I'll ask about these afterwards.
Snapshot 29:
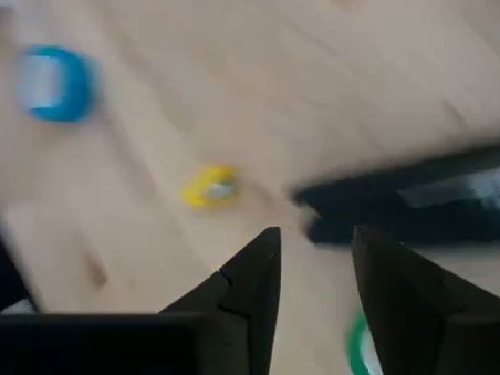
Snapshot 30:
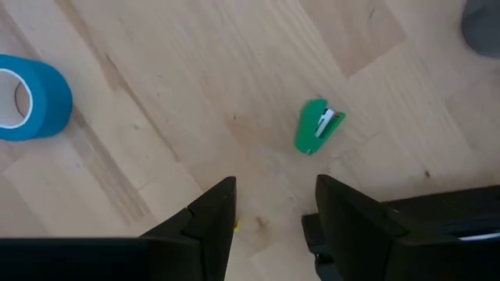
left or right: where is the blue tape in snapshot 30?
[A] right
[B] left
B
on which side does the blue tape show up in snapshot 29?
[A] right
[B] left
B
